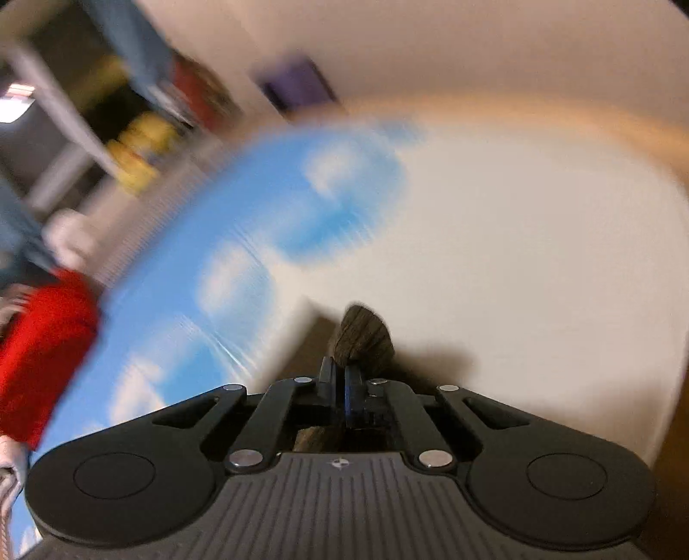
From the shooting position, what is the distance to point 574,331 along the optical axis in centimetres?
23.7

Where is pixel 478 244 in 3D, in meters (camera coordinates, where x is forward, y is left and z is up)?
(0.357, -0.156, 0.053)

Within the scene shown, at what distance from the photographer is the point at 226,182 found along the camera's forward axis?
1054 millimetres

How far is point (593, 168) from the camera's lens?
0.320 meters

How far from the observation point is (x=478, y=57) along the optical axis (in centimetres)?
65.7

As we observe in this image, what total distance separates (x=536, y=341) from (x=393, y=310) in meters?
0.161

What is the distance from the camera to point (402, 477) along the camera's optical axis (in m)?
0.052

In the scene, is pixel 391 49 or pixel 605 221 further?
pixel 391 49

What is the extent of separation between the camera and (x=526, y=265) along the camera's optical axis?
0.306 meters

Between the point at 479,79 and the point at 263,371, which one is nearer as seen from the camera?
the point at 263,371

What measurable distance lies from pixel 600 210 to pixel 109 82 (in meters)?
2.577

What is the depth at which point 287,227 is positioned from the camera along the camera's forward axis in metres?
0.608

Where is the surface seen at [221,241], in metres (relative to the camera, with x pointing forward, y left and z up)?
(0.736, 0.296, 0.114)

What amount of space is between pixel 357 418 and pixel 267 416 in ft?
0.094

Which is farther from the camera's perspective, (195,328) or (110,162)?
(110,162)

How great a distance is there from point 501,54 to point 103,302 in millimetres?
1561

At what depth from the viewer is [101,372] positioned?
0.679m
